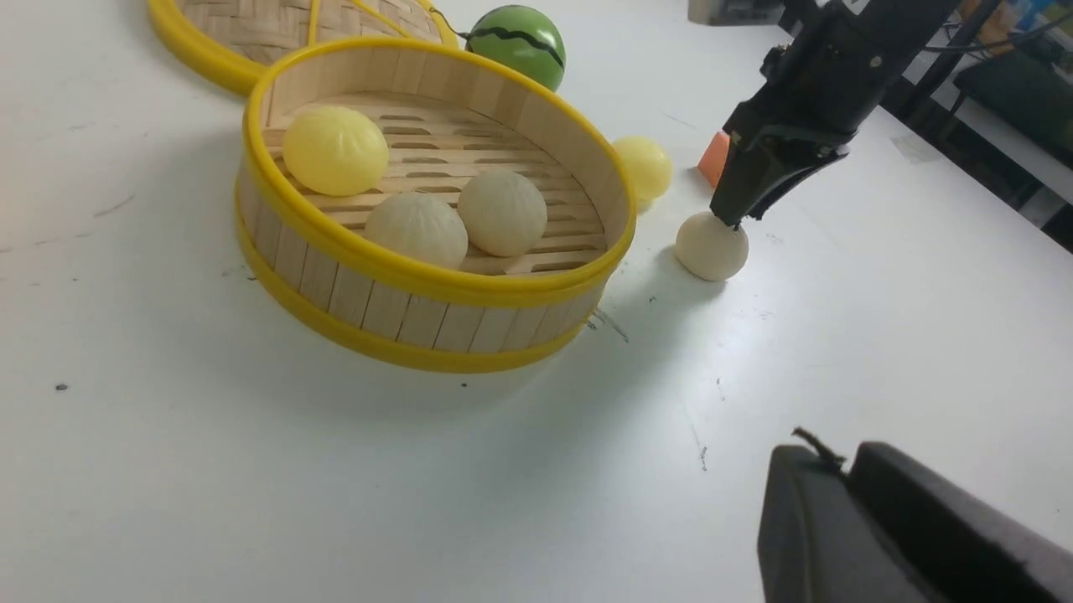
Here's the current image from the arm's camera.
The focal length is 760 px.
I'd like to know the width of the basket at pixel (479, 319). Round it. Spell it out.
nineteen centimetres
